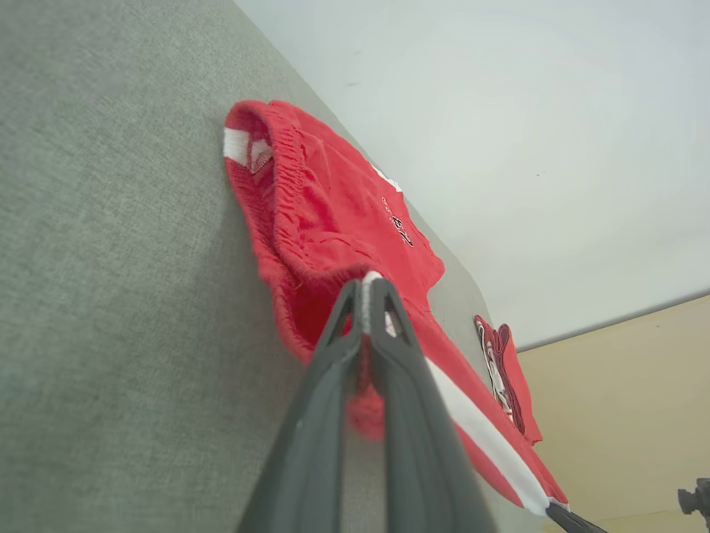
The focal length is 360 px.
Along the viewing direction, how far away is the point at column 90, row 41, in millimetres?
Depth: 175 mm.

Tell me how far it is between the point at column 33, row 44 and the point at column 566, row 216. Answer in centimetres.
Looks like 92.8 cm.

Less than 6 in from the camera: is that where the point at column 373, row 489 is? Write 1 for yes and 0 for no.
0

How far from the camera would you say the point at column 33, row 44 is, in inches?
Around 5.9 in.

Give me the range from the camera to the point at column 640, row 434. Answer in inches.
Its depth is about 39.6 in.

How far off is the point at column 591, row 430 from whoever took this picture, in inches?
It's about 42.9 in away.

